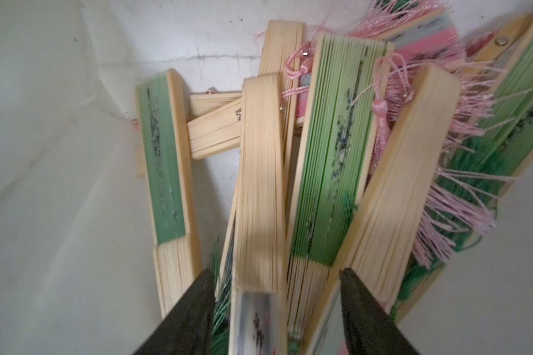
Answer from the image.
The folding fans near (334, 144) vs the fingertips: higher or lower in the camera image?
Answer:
The folding fans near (334, 144) is higher in the camera image.
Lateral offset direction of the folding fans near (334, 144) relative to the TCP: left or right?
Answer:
It's right for the folding fans near (334, 144).
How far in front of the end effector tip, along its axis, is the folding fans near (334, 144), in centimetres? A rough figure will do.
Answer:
4 cm along the approach axis.
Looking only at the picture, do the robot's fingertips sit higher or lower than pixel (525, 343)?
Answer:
The robot's fingertips are higher in the picture.
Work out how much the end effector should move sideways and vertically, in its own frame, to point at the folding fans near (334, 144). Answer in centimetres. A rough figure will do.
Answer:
You'd move 3 cm to the right and 4 cm up.
